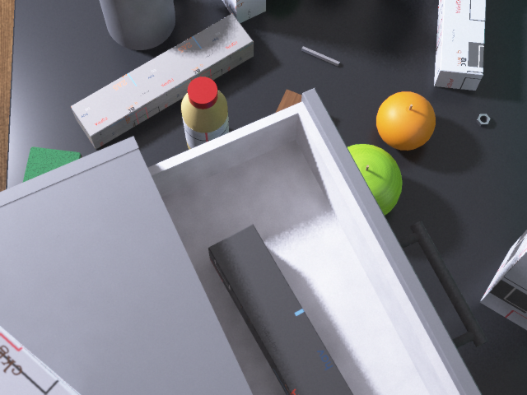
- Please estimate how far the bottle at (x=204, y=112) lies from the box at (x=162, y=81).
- Approximately 113 millimetres
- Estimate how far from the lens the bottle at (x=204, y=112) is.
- Approximately 965 millimetres
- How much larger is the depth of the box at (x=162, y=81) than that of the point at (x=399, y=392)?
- Approximately 267 millimetres
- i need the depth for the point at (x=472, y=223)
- Approximately 1041 millimetres
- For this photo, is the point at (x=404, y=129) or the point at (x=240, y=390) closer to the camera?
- The point at (x=240, y=390)
